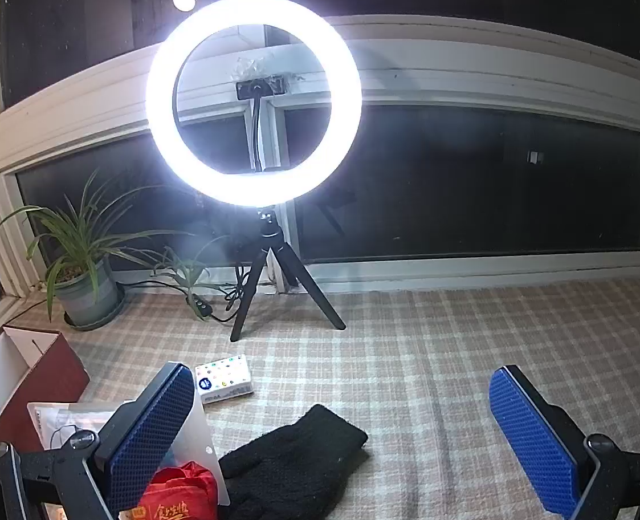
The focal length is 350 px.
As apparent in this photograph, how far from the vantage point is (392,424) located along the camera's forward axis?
0.376 meters

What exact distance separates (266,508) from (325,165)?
1.228 feet

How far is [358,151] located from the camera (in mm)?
555

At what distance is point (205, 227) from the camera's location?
0.623 meters

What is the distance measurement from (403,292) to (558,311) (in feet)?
0.937

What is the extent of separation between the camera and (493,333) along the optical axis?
0.485 metres

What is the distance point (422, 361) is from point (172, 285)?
1.628 feet

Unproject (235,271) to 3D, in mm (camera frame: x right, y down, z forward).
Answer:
(-165, 23, 674)

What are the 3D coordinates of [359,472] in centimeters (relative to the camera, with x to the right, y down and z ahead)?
(3.9, 22.6, 32.4)

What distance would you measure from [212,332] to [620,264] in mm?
857

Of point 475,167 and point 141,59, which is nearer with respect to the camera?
point 141,59

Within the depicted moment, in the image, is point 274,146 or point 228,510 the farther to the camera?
point 274,146

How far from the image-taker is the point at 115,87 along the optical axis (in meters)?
0.459

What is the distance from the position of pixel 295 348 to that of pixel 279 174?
9.87 inches

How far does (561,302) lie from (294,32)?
1.942 ft

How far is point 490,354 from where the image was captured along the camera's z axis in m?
0.448

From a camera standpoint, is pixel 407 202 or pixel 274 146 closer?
pixel 274 146

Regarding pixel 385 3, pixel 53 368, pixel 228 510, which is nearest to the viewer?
pixel 228 510

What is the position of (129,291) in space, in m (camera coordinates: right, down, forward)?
(-0.412, 0.067, 0.680)

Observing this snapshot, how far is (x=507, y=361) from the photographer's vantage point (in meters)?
0.430

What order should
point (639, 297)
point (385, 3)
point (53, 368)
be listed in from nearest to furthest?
point (53, 368) → point (385, 3) → point (639, 297)

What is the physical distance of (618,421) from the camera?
0.293 m

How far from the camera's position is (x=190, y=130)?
548mm
